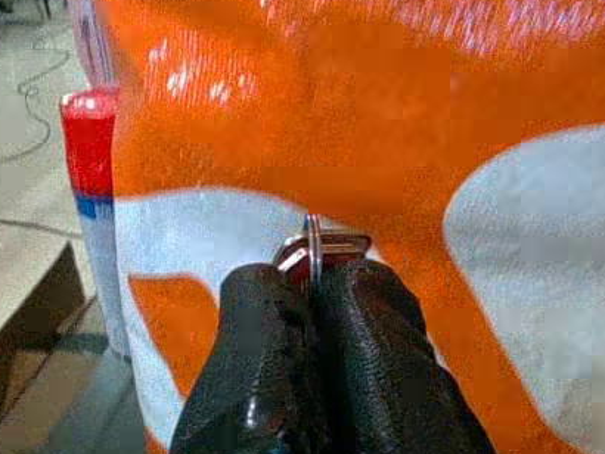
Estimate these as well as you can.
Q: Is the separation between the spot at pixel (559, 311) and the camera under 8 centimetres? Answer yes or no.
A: No.
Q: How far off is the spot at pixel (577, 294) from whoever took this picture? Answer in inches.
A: Around 6.2 inches.
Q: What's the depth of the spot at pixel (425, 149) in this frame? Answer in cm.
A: I'd estimate 15.5 centimetres.
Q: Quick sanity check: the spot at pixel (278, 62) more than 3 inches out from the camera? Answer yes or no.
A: Yes.
